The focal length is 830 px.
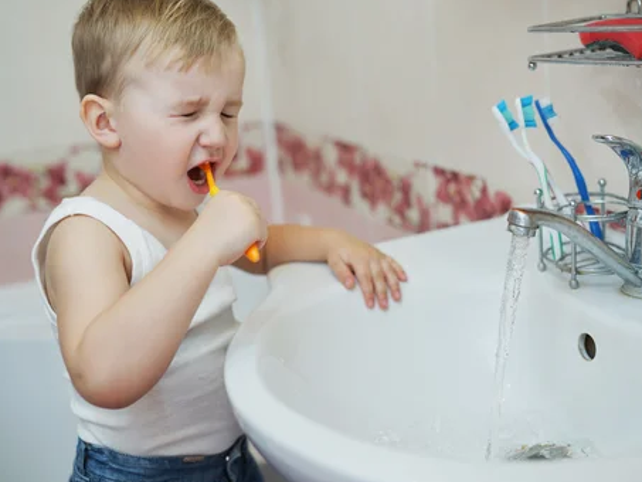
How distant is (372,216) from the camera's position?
1479 mm

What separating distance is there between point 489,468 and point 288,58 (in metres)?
1.34

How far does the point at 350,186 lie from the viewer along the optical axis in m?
1.54

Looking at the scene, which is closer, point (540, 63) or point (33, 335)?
point (540, 63)

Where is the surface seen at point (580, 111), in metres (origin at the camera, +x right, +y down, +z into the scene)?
(0.28, -0.14, 0.88)

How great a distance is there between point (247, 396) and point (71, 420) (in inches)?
41.6

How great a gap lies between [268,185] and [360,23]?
2.22 feet

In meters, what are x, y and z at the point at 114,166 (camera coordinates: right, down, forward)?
(-0.23, -0.08, 0.92)

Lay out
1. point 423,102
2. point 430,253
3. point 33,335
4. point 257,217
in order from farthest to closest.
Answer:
1. point 33,335
2. point 423,102
3. point 430,253
4. point 257,217

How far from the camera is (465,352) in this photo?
856mm

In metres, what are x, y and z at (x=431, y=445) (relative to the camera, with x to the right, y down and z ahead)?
(0.10, 0.19, 0.77)

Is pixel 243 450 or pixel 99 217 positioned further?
pixel 243 450

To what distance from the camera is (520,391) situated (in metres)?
0.82

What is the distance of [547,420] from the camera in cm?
77

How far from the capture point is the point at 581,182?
806 millimetres

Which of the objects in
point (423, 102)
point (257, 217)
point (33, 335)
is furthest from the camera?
point (33, 335)

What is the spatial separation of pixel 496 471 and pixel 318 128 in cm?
122

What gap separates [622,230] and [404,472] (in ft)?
1.50

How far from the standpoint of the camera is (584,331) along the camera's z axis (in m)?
0.74

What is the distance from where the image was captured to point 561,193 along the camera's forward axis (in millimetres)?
845

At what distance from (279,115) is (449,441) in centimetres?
120

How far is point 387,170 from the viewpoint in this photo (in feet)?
4.51

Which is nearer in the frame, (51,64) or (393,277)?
(393,277)
